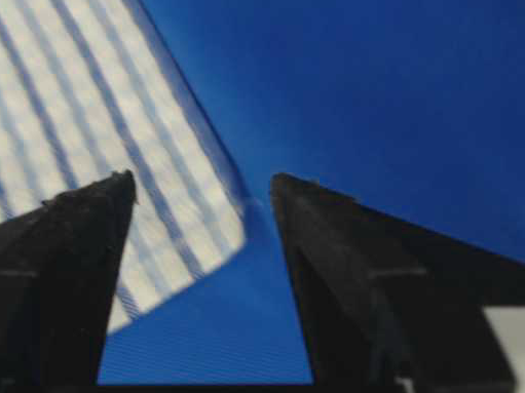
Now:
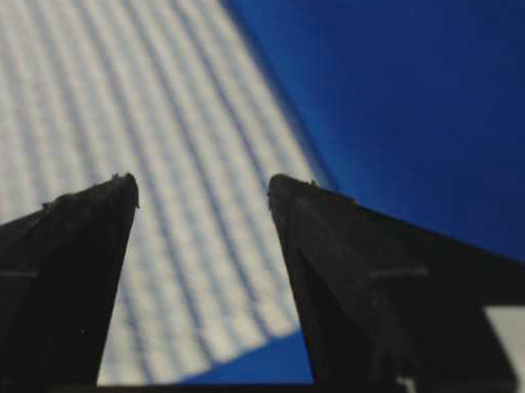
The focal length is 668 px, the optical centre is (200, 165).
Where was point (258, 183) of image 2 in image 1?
[120, 140]
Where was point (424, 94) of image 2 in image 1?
[312, 4]
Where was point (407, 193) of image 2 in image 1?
[297, 133]
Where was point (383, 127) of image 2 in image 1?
[266, 52]
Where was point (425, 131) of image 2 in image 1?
[315, 52]
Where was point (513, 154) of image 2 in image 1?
[418, 71]
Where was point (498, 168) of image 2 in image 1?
[402, 91]
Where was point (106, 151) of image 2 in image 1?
out of view
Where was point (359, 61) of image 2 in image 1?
out of view
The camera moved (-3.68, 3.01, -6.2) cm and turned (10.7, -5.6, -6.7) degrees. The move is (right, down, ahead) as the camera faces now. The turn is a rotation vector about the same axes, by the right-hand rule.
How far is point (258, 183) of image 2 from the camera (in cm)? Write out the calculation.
Same point in image 1: (120, 140)
Lens distortion: small
Without the rotation = (120, 140) rotated by (-10.7, 5.6, 6.7) degrees = (181, 260)
Disparity in x = 181 - 258 = -77 px
Pixels from centre = 181 - 200 = -19 px
Depth = (focal length * move right - pixels from centre * move ahead) / disparity = (668 * (-3.68) - (-19) * (-6.2)) / (-77) = (-2458.24 - 117.8) / (-77) = -2576.04 / (-77) = 33.5 cm
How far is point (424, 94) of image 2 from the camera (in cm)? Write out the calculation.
Same point in image 1: (312, 4)
Lens distortion: small
Without the rotation = (312, 4) rotated by (-10.7, 5.6, 6.7) degrees = (388, 147)
Disparity in y = 147 - 94 = 53 px
Pixels from centre = 147 - 165 = -18 px
Depth = (focal length * move down - pixels from centre * move ahead) / disparity = (668 * 3.01 - (-18) * (-6.2)) / 53 = (2010.68 - 111.6) / 53 = 1899.08 / 53 = 35.8 cm
